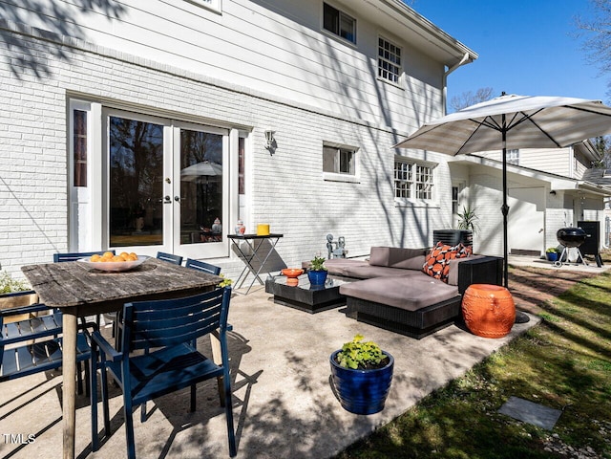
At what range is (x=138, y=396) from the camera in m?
1.79

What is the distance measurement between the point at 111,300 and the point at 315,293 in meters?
3.10

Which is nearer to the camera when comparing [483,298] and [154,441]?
[154,441]

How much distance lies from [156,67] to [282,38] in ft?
8.66

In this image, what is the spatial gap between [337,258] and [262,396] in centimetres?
459

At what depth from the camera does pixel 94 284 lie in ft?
7.33

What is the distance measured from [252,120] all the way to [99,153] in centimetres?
253

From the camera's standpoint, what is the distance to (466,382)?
2928 mm

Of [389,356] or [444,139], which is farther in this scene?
[444,139]

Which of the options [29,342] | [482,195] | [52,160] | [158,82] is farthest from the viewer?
[482,195]

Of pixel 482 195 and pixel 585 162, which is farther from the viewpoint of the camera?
pixel 585 162

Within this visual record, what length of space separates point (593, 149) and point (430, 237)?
13018mm

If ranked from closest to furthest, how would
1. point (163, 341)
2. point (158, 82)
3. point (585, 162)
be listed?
point (163, 341) → point (158, 82) → point (585, 162)

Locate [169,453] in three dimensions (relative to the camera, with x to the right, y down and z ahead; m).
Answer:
(-0.75, 1.23, 2.01)

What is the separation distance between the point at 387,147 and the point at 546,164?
9.81 meters

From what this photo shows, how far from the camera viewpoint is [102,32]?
15.5 feet

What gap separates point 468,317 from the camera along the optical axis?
13.1 ft

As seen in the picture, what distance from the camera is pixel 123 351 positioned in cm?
175

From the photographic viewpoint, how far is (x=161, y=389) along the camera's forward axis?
1863 mm

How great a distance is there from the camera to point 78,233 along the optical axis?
4609 mm

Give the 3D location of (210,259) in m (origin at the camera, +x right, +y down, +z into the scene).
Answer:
(-1.54, 0.49, 5.93)

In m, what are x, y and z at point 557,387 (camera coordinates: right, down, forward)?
(1.98, 1.25, 2.88)

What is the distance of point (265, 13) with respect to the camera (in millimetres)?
6473
